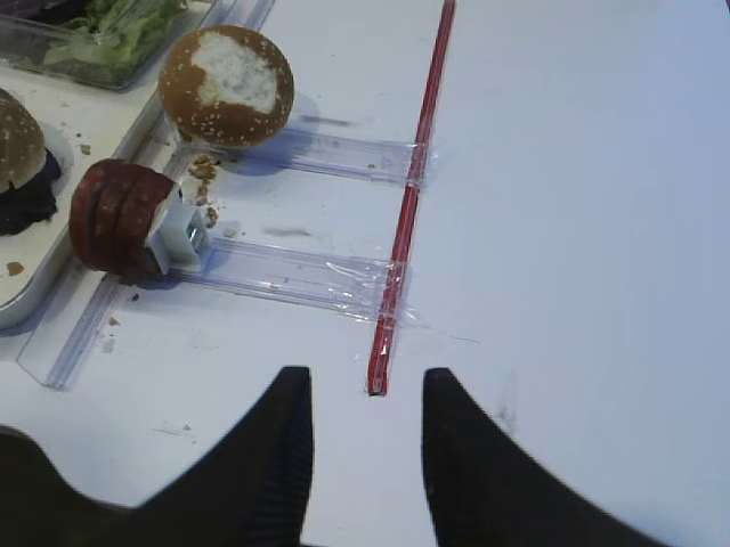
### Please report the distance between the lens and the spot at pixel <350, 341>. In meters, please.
0.317 m

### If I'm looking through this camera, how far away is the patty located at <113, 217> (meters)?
0.294 m

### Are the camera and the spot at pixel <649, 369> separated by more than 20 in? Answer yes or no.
no

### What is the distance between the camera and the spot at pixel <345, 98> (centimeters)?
44.2 cm

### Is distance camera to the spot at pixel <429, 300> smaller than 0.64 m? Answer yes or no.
yes

